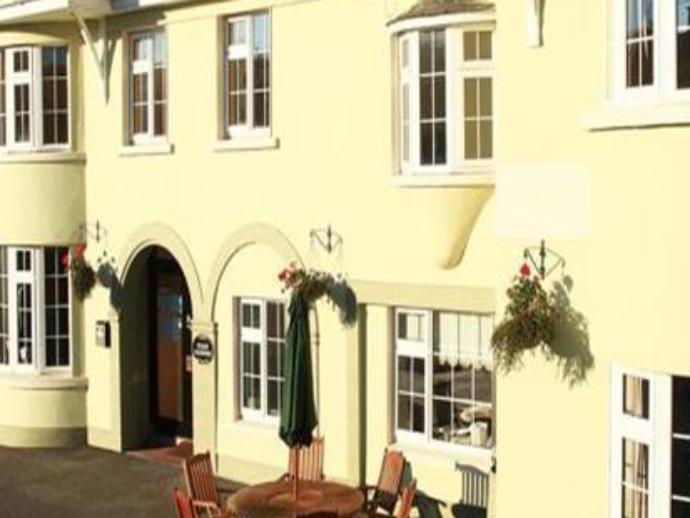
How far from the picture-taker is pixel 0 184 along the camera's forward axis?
17.6m

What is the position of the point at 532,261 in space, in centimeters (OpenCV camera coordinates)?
(176, 2, 1000)

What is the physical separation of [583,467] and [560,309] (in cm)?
143

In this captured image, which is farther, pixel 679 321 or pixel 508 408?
pixel 508 408

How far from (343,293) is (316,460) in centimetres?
214

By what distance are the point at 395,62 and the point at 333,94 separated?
3.87ft

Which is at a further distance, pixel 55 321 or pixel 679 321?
pixel 55 321

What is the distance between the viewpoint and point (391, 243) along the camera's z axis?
13.4 metres

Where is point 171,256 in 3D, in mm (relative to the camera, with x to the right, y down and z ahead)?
(-2861, -46, 17718)

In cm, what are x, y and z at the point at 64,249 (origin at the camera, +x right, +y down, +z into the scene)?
(-459, -16, 1763)

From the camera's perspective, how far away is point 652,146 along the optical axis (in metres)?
8.41

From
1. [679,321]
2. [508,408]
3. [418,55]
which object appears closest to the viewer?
[679,321]

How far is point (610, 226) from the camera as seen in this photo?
349 inches

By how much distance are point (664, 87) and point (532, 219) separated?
2.00m

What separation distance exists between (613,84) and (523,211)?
5.10ft

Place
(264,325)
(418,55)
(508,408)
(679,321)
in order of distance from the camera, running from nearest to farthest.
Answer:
(679,321), (508,408), (418,55), (264,325)

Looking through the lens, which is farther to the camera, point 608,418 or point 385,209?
point 385,209

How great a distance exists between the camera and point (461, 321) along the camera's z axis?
42.7 ft

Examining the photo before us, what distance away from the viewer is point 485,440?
12.9m

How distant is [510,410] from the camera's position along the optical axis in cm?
1018

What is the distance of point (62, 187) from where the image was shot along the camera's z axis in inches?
684

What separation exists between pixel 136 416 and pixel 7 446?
2262mm

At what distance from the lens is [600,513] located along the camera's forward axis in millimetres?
9601
